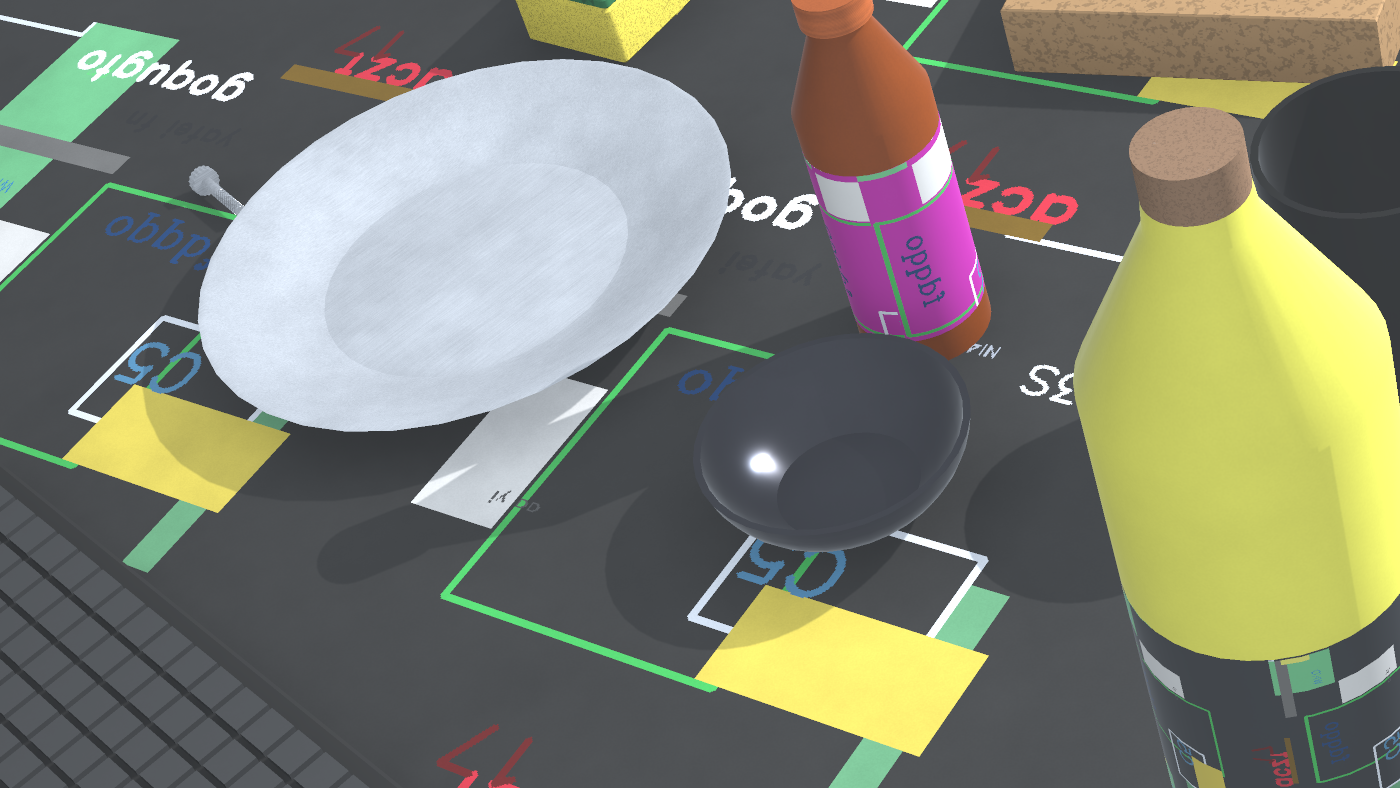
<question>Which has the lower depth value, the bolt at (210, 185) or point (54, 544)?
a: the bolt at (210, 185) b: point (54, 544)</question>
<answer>b: point (54, 544)</answer>
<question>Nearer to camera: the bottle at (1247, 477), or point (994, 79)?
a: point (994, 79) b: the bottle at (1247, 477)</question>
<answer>b: the bottle at (1247, 477)</answer>
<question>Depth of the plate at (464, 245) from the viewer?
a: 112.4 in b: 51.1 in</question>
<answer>b: 51.1 in</answer>
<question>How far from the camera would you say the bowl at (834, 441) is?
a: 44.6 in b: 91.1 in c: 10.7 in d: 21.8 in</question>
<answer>a: 44.6 in</answer>
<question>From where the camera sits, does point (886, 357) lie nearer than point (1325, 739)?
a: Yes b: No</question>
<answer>b: No</answer>
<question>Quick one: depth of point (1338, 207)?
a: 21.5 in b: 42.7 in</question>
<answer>b: 42.7 in</answer>
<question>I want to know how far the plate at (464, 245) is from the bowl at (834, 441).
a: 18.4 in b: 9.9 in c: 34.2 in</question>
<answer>b: 9.9 in</answer>
